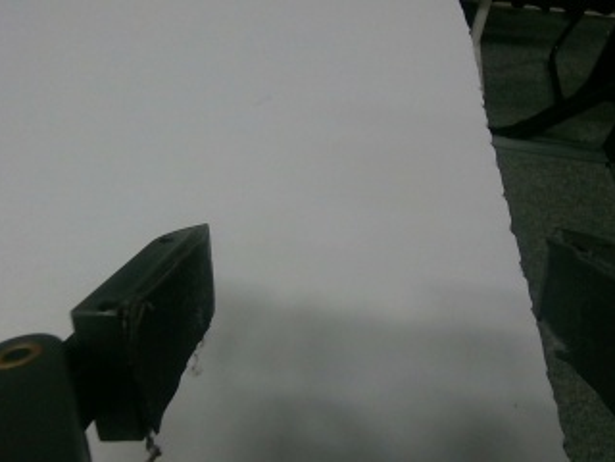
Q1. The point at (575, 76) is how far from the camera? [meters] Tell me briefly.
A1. The point at (575, 76) is at a depth of 1.360 m.

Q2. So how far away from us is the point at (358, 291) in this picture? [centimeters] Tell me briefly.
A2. The point at (358, 291) lies at roughly 14.1 cm from the camera.

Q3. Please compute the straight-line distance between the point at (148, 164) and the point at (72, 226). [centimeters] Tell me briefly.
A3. Taking depth into account, the point at (148, 164) and the point at (72, 226) are 4.0 cm apart.

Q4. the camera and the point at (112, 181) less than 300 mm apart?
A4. Yep

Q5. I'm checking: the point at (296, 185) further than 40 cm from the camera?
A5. Nope

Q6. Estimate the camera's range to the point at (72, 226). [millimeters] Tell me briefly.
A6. Seen from the camera, the point at (72, 226) lies at a depth of 161 mm.

